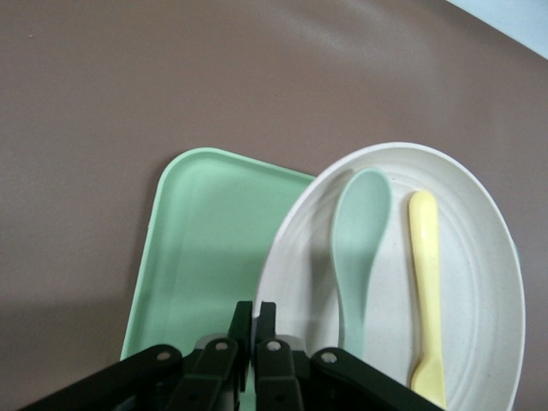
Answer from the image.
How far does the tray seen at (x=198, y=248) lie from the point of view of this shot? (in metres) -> Looks like 0.226 metres.
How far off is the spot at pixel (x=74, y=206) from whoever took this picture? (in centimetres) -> The depth is 20.1 centimetres.
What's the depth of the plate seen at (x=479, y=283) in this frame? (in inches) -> Its depth is about 8.0 inches.
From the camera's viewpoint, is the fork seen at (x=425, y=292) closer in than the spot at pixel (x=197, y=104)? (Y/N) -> Y
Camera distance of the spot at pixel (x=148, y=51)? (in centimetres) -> That's 22.5 centimetres.
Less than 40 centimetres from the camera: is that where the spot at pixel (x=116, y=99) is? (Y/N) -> Y
